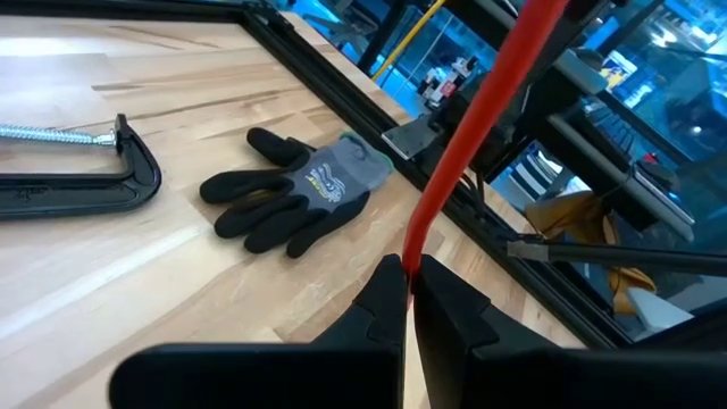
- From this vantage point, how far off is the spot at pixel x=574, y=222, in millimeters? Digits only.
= 1136
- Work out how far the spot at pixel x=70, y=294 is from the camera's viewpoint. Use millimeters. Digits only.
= 216
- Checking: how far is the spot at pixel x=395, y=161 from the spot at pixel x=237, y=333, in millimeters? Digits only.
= 318
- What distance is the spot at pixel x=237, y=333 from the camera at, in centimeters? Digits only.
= 25.4
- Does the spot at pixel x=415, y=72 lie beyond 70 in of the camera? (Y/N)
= Y
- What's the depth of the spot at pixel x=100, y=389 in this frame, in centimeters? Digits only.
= 19.6
